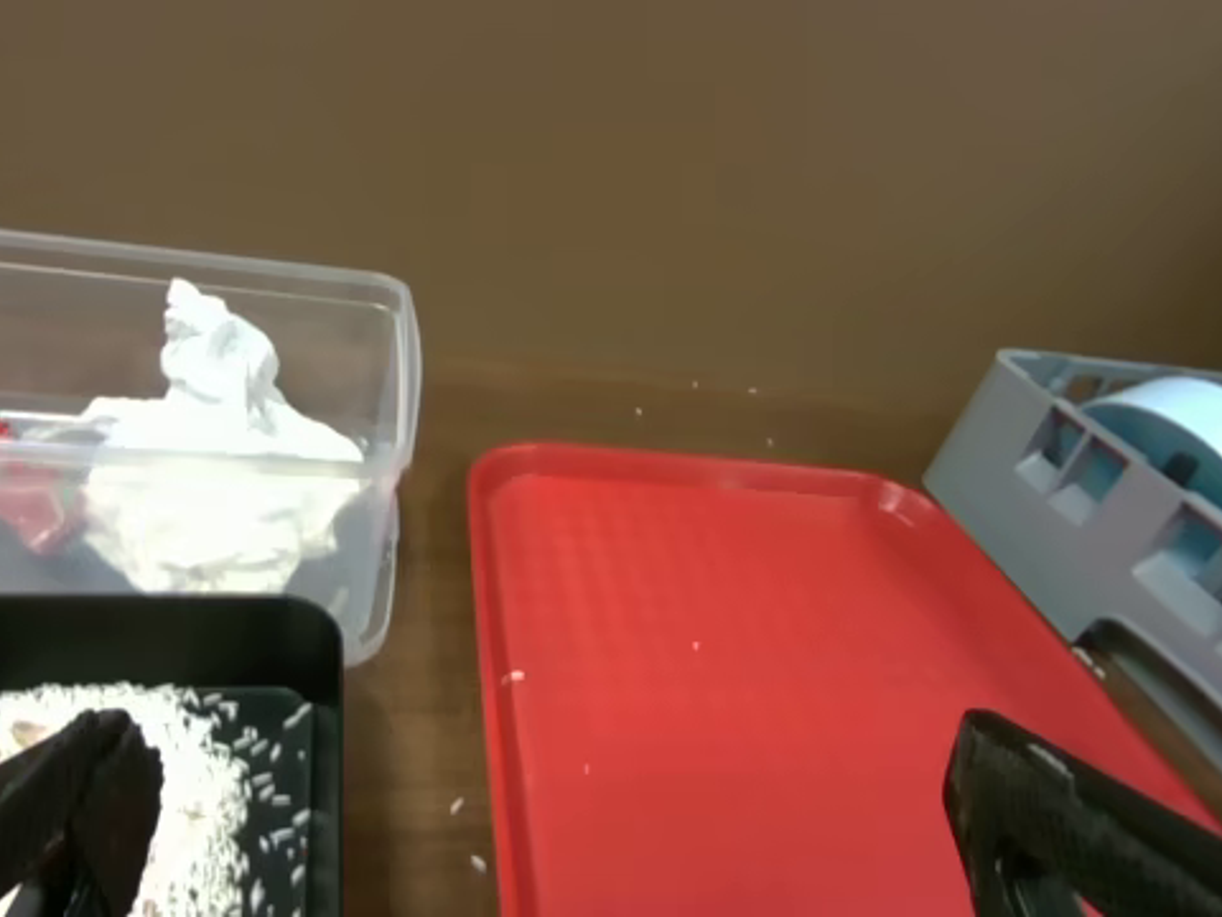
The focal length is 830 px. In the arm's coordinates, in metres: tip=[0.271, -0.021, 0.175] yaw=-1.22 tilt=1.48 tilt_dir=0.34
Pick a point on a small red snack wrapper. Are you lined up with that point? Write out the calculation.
Small red snack wrapper: pixel (11, 492)
Where the gripper would land if lowered straight down: below the picture
Offset right in the picture ≈ -0.164 m
Offset up in the picture ≈ 0.162 m
Picture right, in the arm's axes = (cos(yaw), sin(yaw)) = (cos(-1.22), sin(-1.22)) = (0.344, -0.939)
Picture up, in the arm's axes = (-sin(yaw), cos(yaw)) = (0.939, 0.344)
Move = offset right · picture right + offset up · picture up = -0.164 · (0.344, -0.939) + 0.162 · (0.939, 0.344) = (0.096, 0.210) m
Target = tip + move = (0.271, -0.021) + (0.096, 0.210) = (0.367, 0.189) m
Length of the move = √(0.096² + 0.210²) = 0.231 m
Lined up (within 0.02 m)? 0.231 ≥ 0.02, so no
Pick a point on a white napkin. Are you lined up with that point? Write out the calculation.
White napkin: pixel (204, 526)
Where the gripper would land if lowered straight down: below the picture
Offset right in the picture ≈ -0.109 m
Offset up in the picture ≈ 0.183 m
Picture right, in the arm's axes = (cos(yaw), sin(yaw)) = (cos(-1.22), sin(-1.22)) = (0.344, -0.939)
Picture up, in the arm's axes = (-sin(yaw), cos(yaw)) = (0.939, 0.344)
Move = offset right · picture right + offset up · picture up = -0.109 · (0.344, -0.939) + 0.183 · (0.939, 0.344) = (0.134, 0.165) m
Target = tip + move = (0.271, -0.021) + (0.134, 0.165) = (0.405, 0.144) m
Length of the move = √(0.134² + 0.165²) = 0.213 m
Lined up (within 0.02 m)? 0.213 ≥ 0.02, so no
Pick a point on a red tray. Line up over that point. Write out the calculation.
Red tray: pixel (752, 620)
Where the gripper would land if lowered straight down: below the picture
Offset right in the picture ≈ 0.133 m
Offset up in the picture ≈ 0.248 m
Picture right, in the arm's axes = (cos(yaw), sin(yaw)) = (cos(-1.22), sin(-1.22)) = (0.344, -0.939)
Picture up, in the arm's axes = (-sin(yaw), cos(yaw)) = (0.939, 0.344)
Move = offset right · picture right + offset up · picture up = 0.133 · (0.344, -0.939) + 0.248 · (0.939, 0.344) = (0.279, -0.040) m
Target = tip + move = (0.271, -0.021) + (0.279, -0.040) = (0.550, -0.061) m
Length of the move = √(0.279² + (-0.040)²) = 0.282 m
Lined up before the move (within 0.02 m)? 0.282 ≥ 0.02, so no
